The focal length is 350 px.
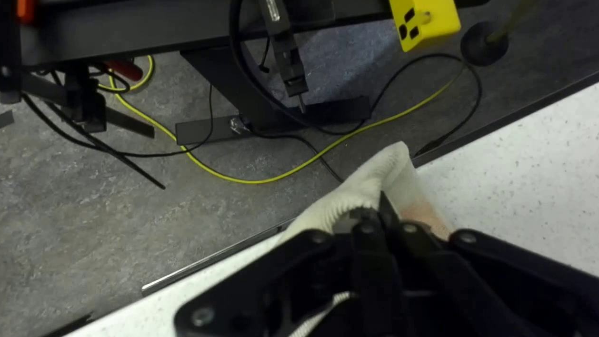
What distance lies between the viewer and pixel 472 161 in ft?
0.783

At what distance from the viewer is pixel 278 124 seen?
113.0 cm

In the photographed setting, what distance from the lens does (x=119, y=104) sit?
130.7 cm

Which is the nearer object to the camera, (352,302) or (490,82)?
(352,302)

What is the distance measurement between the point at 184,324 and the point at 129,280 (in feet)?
4.328

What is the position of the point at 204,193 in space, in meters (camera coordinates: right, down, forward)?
(-0.334, 0.086, 1.230)

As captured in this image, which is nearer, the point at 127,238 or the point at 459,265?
the point at 459,265

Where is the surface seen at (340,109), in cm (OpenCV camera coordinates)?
(13.9, -20.0, 117.8)

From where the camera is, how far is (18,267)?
126.0 centimetres

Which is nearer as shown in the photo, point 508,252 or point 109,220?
point 508,252

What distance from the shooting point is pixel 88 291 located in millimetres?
1229

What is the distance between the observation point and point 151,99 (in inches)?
51.15

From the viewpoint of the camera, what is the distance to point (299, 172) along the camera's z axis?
1220mm

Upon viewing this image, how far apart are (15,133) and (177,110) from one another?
61.8 cm

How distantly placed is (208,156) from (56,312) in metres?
0.761

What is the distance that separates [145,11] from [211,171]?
0.926 metres

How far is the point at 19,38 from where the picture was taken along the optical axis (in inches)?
13.17

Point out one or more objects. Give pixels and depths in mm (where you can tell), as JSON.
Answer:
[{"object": "counter", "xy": [529, 158], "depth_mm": 235}, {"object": "towel", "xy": [346, 193], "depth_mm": 159}, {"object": "yellow box", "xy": [431, 21], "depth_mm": 247}, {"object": "yellow cable", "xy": [255, 182]}]
